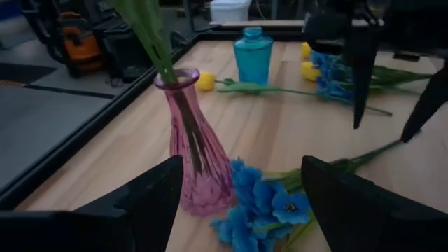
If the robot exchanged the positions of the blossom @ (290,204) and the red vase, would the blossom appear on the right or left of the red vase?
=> left
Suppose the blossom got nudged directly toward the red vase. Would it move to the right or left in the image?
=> left
